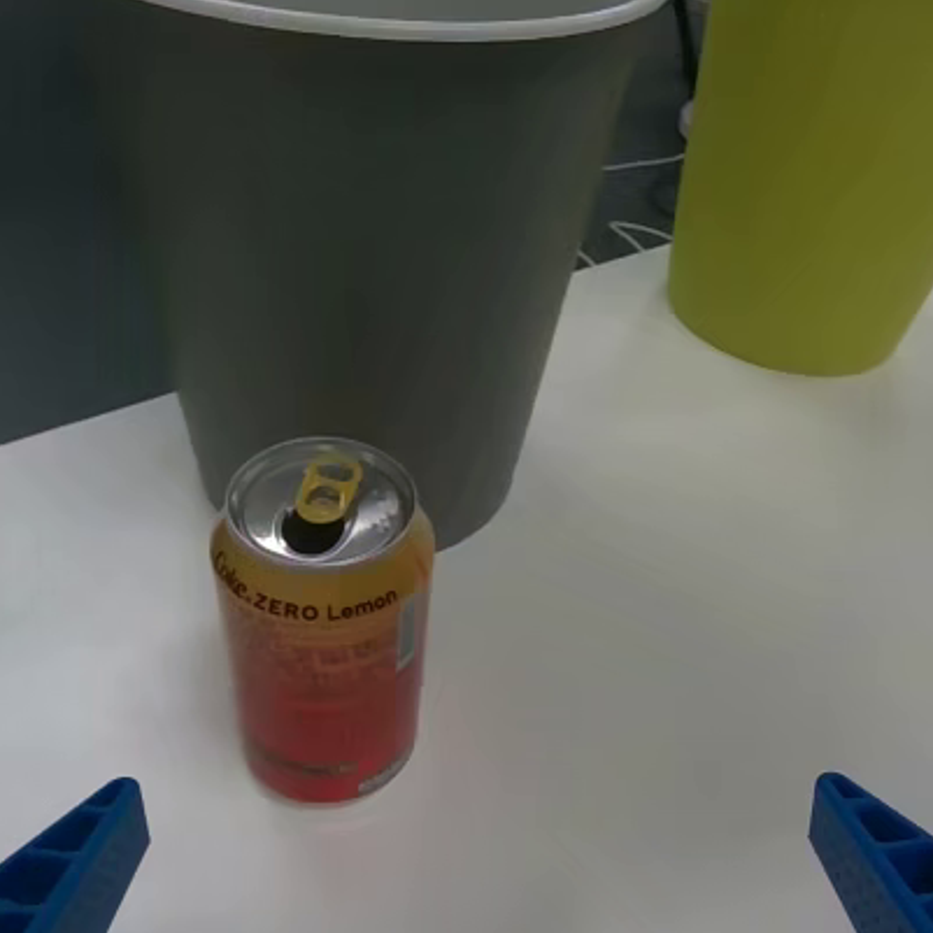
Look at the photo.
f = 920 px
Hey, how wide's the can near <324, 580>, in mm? Around 59mm.
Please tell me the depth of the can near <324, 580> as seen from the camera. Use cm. Around 24.9cm.
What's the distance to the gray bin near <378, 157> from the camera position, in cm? Around 26.8cm.
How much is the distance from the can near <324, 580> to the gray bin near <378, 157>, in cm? Around 12.6cm.
